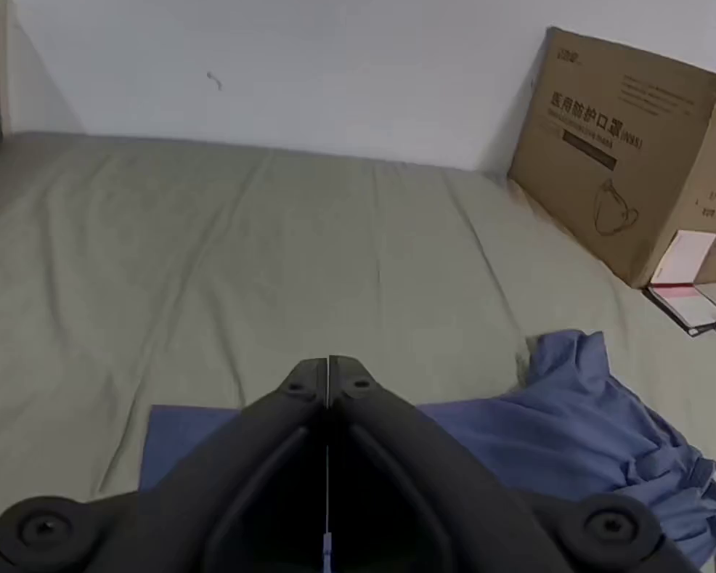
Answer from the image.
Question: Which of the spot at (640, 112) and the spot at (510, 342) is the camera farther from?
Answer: spot at (640, 112)

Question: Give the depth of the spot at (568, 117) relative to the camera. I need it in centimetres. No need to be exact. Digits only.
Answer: 98

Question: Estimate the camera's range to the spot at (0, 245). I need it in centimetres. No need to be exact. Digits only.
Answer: 48

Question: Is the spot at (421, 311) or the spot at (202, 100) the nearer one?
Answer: spot at (421, 311)

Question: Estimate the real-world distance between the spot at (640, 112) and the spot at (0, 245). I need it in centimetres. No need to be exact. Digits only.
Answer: 128

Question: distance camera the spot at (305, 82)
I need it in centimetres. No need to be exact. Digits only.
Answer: 94

